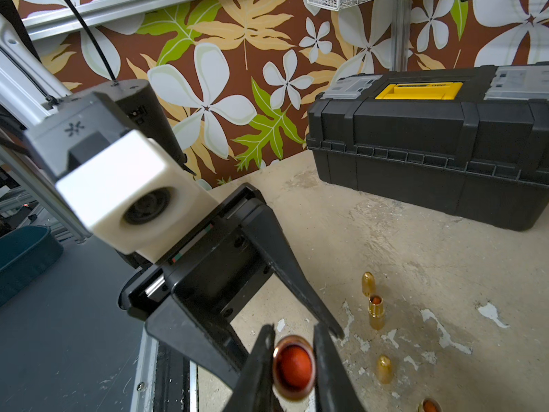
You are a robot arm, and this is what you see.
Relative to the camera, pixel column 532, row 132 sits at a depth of 25.5 cm.
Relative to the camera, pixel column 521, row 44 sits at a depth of 42.1 cm.
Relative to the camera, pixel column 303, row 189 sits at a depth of 57.1 cm.
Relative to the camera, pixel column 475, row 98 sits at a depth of 30.4 cm.
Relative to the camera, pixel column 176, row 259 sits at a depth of 14.3 cm.
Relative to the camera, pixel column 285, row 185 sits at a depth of 60.6 cm.
